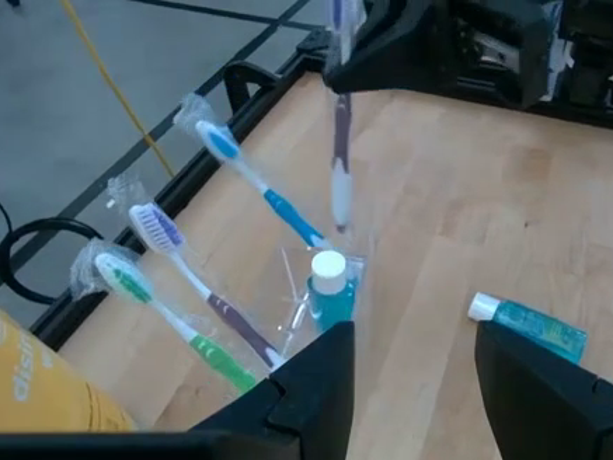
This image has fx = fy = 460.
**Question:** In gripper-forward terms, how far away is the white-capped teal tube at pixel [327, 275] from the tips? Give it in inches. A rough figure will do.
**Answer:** 7 inches

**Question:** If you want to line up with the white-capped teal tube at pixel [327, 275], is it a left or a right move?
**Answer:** Left

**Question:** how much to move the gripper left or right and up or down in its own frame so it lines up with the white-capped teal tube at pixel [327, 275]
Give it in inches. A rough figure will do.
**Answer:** Left: 2 inches, down: 2 inches

